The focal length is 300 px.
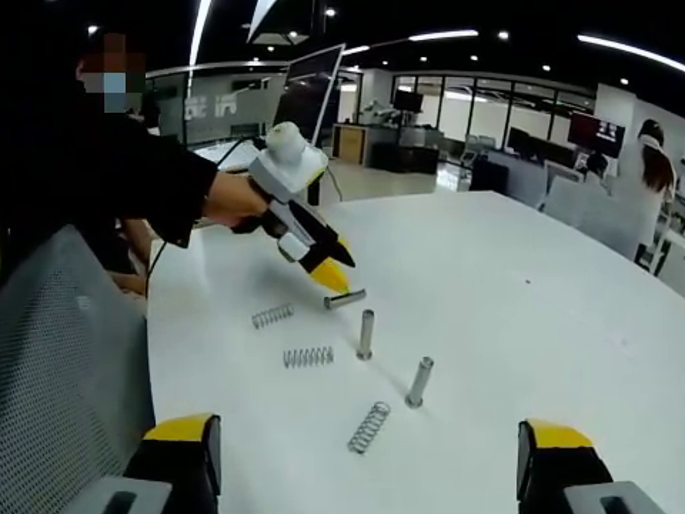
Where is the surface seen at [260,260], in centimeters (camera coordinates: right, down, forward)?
(-13.8, 0.4, 49.6)

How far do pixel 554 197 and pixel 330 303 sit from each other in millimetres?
1106

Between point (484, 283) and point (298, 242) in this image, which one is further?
point (484, 283)

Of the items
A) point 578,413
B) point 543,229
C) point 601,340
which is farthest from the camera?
point 543,229

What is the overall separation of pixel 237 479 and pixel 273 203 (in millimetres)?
271

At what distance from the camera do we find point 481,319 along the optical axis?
376 mm

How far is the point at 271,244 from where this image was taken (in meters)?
0.55

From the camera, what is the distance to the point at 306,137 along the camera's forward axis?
0.62 meters

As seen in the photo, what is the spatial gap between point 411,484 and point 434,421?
0.07 metres

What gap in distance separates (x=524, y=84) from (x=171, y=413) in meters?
6.37

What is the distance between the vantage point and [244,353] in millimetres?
308

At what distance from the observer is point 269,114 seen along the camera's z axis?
17.099ft

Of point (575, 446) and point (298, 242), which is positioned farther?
point (298, 242)

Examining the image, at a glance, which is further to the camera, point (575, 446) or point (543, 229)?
point (543, 229)

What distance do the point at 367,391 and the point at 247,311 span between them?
0.620 feet

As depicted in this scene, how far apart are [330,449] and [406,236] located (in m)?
0.47

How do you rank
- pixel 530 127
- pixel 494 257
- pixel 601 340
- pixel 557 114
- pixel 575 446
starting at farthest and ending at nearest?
1. pixel 530 127
2. pixel 557 114
3. pixel 494 257
4. pixel 601 340
5. pixel 575 446

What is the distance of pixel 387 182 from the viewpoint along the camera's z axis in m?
4.15

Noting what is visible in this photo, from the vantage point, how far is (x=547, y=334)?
0.35 m

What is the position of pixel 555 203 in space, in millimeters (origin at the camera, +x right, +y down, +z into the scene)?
(849, -243, 991)

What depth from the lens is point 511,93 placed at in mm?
4506

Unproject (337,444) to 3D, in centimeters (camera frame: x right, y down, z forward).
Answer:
(-0.6, 15.5, 21.7)

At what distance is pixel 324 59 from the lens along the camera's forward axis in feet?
1.86
